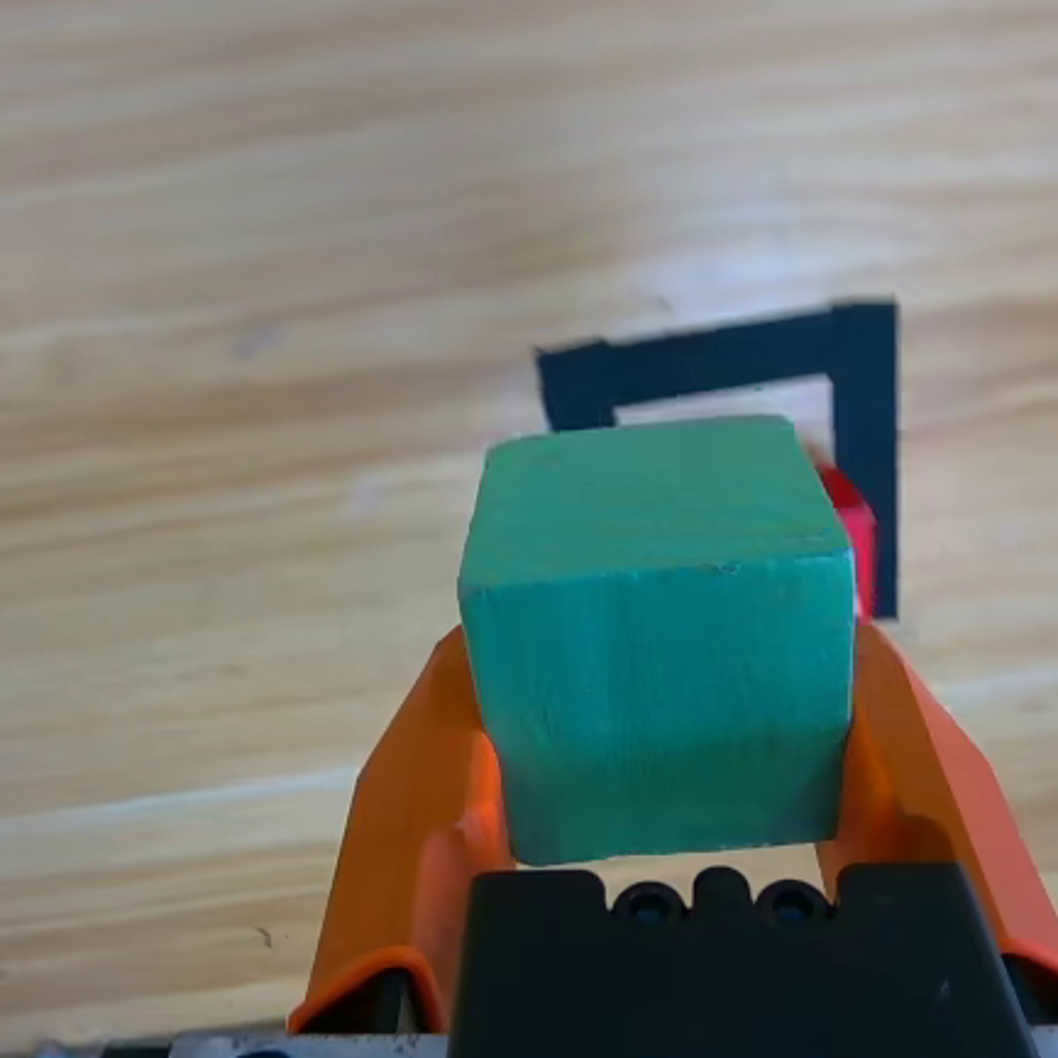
Q1. Quick check: the small matte teal-green cube wider than 0.02m?
[a] Yes
[b] No
A1. a

Q2. The small matte teal-green cube is how far from the camera?
[a] 0.103m
[b] 0.221m
A2. a

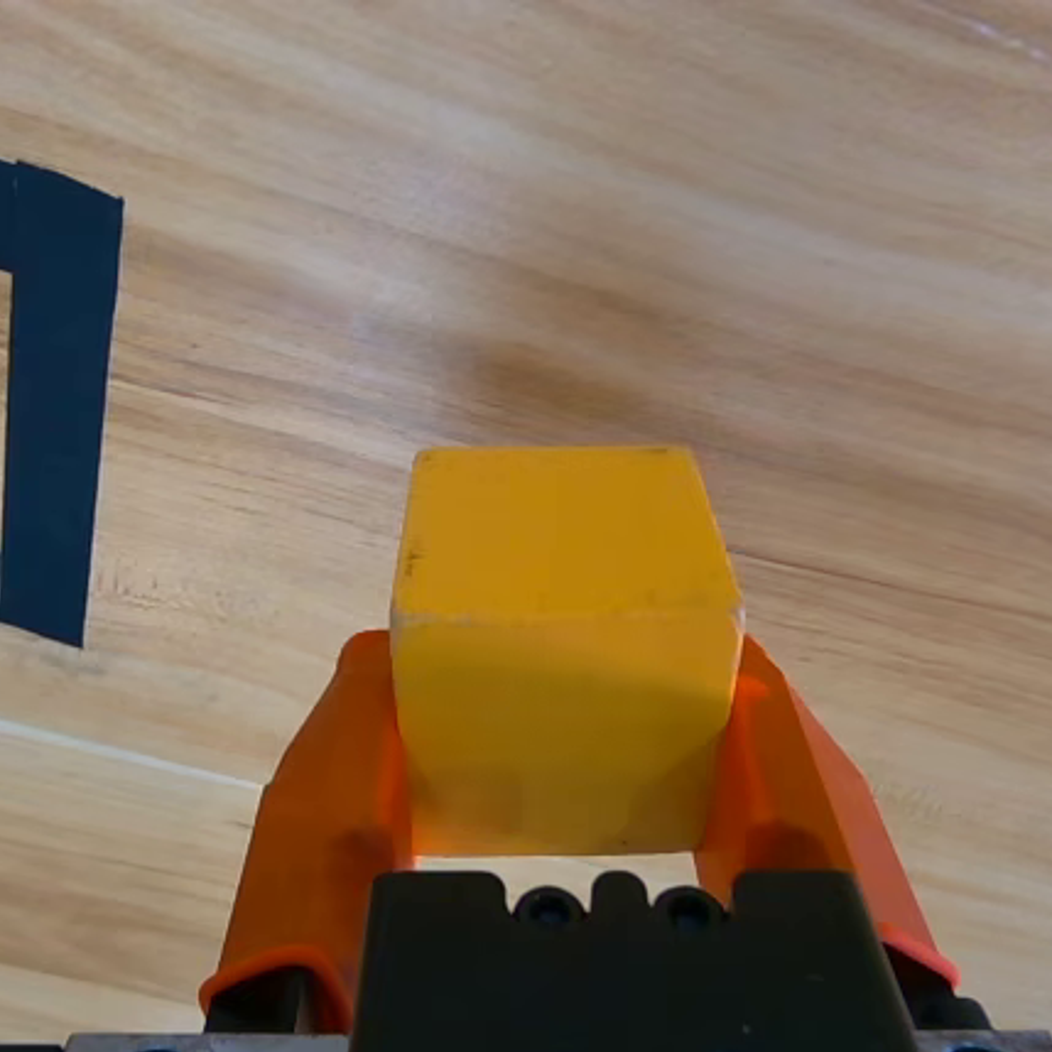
Q3. Quick check: the yellow cube wider than 0.053m?
[a] No
[b] Yes
A3. a

Q4. The yellow cube is how far from the camera?
[a] 0.063m
[b] 0.108m
A4. b

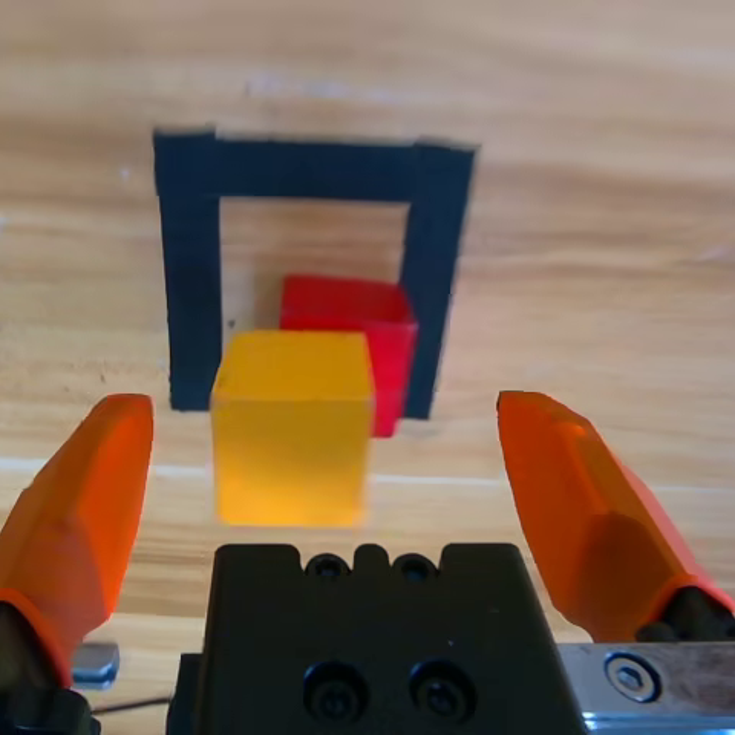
Q5. The red cube at 319,302 is how far from the camera?
[a] 0.657m
[b] 0.187m
[c] 0.351m
A5. b

